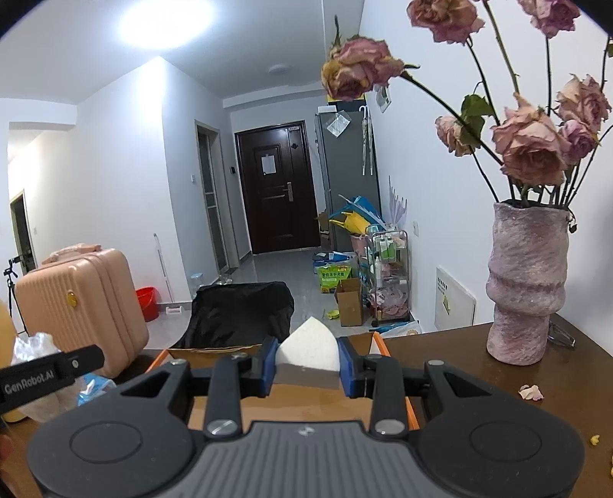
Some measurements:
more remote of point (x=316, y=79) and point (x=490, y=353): Point (x=316, y=79)
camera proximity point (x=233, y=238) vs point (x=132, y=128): Point (x=132, y=128)
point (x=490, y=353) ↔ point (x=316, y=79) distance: 4.45 m
